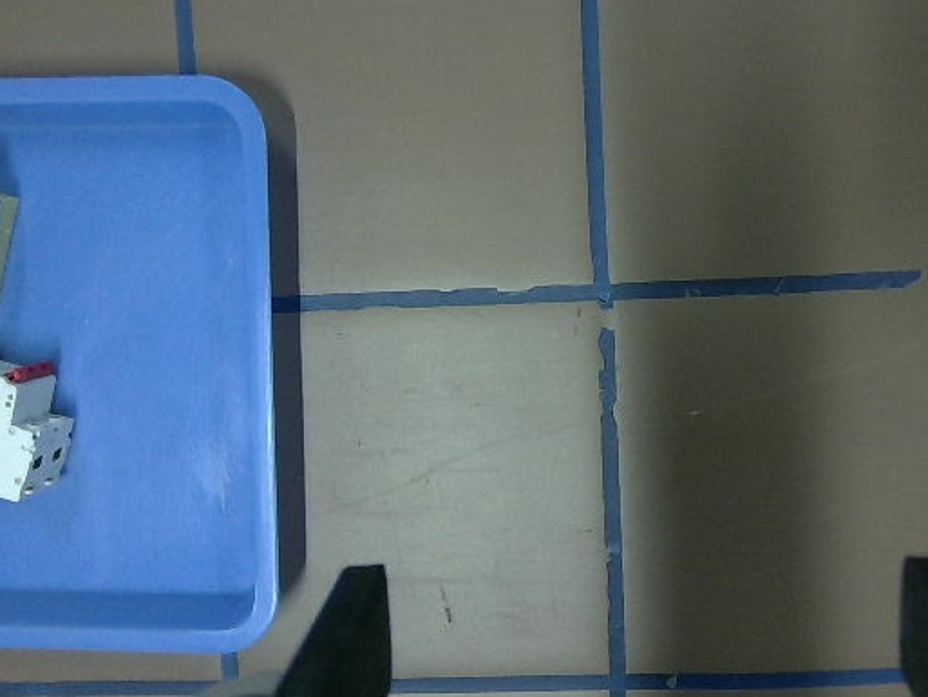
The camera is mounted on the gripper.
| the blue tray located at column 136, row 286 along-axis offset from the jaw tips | 0.346 meters |
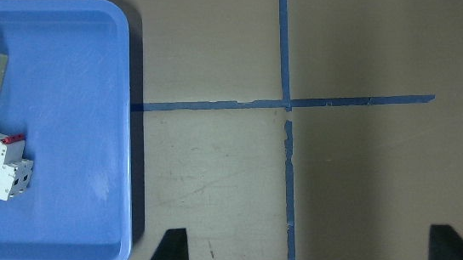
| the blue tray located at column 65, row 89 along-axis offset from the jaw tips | 0.340 meters |
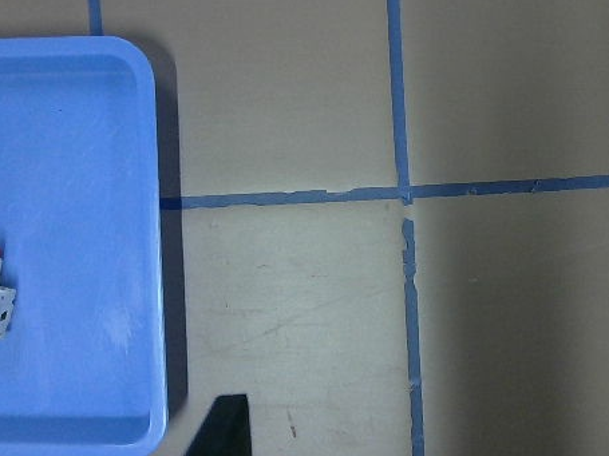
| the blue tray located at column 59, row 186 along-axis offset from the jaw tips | 0.347 meters |
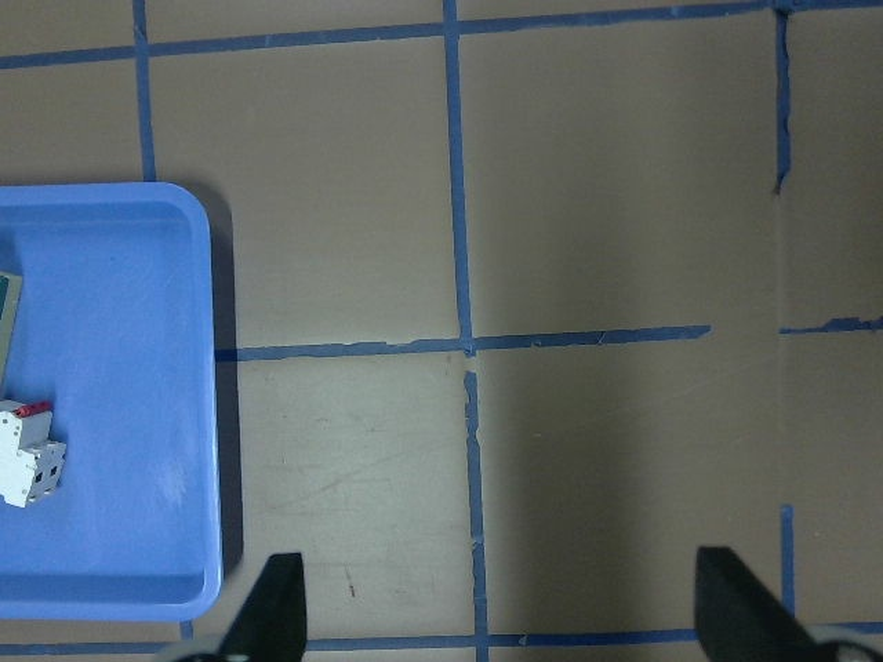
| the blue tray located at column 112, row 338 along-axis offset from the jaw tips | 0.347 meters |
